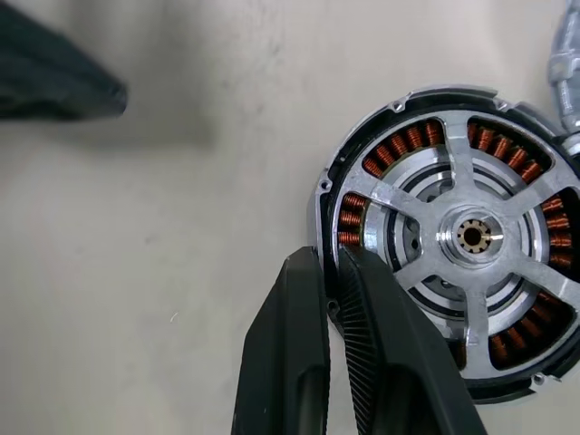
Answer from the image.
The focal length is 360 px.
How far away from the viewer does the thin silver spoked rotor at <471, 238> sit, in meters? approx. 0.095 meters
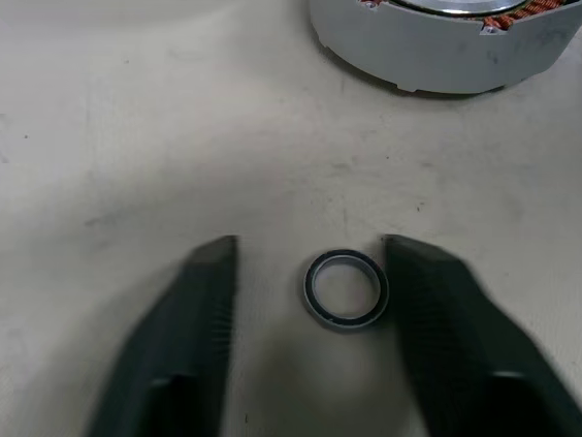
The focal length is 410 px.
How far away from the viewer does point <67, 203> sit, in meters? approx. 0.114 meters
